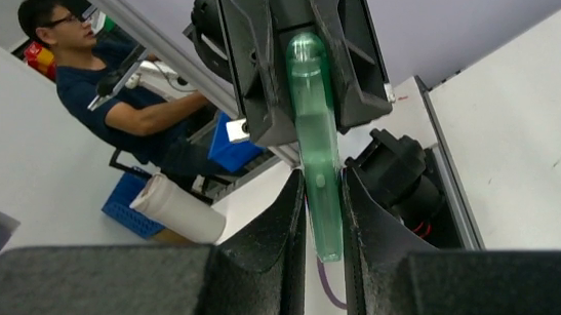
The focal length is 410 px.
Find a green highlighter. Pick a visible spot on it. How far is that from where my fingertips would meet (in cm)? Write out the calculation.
Where the fingertips would meet: pixel (325, 168), depth ≈ 14.9 cm
Green highlighter: pixel (314, 103), depth ≈ 12.1 cm
Ahead = object depth - fingertip depth = 12.1 - 14.9 = -2.8 cm
Right of the fingertips ≈ -0.3 cm
Down from the fingertips ≈ -2.3 cm
Distance = √(ahead² + right² + down²) = √((-2.8)² + (-0.3)² + (-2.3)²) = 3.6 cm
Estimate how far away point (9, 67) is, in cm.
227.0
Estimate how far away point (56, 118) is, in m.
2.351
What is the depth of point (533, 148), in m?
0.514
